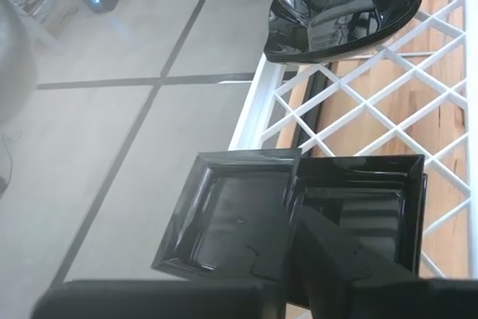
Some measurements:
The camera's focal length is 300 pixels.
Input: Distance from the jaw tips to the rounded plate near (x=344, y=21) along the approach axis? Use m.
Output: ~0.100 m
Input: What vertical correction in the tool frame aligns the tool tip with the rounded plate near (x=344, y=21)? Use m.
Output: up 0.078 m
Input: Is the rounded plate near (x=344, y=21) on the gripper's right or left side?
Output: right
